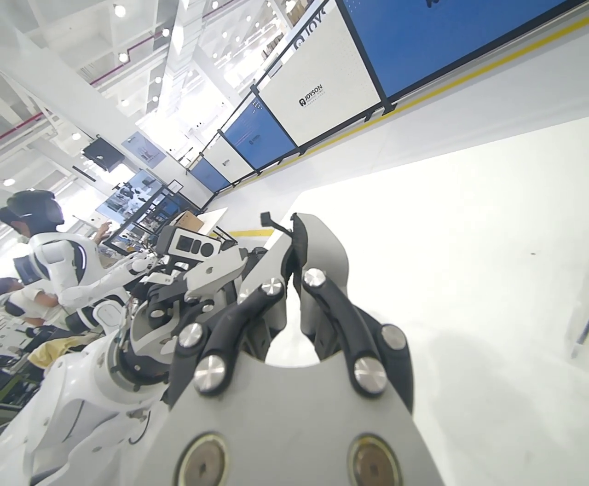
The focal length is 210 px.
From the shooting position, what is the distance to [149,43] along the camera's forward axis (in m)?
3.96

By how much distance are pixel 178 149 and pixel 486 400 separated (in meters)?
5.91

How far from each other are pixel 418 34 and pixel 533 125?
1235 millimetres

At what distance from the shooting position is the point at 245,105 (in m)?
3.02

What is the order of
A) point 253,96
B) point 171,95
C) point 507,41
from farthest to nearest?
point 171,95 > point 253,96 > point 507,41

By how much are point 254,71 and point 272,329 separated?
5780mm

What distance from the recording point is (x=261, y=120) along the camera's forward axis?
3.10m

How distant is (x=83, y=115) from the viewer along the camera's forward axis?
3.27 m

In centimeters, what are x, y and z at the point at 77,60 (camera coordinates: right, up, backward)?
(-362.7, 265.2, -318.4)

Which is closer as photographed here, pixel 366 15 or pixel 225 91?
pixel 366 15

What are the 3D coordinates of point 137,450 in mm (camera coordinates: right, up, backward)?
(-872, -1141, -1039)

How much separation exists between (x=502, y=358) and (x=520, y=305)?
56 mm

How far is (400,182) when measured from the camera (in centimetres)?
42.6

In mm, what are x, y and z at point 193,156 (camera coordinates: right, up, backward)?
(-2671, 1691, -4813)

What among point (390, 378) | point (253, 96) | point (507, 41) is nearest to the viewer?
point (390, 378)

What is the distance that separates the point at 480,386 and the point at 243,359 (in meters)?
0.24

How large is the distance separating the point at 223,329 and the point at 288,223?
1.921ft

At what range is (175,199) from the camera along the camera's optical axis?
13.997 ft

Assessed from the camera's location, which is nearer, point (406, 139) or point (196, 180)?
point (406, 139)

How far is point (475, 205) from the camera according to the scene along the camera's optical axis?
0.30 meters

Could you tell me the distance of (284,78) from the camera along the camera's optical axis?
96.11 inches

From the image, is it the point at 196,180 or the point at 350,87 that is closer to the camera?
the point at 350,87

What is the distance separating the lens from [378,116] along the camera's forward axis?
2327 millimetres
